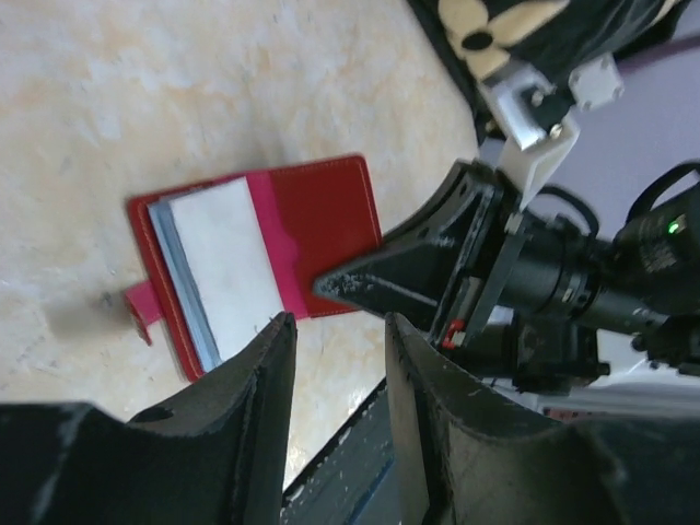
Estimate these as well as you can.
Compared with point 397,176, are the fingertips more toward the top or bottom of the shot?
bottom
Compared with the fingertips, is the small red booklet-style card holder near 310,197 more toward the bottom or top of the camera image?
top
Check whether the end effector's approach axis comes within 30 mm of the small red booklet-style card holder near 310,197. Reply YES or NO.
NO
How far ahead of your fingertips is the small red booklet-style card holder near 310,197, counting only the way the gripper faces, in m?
0.126
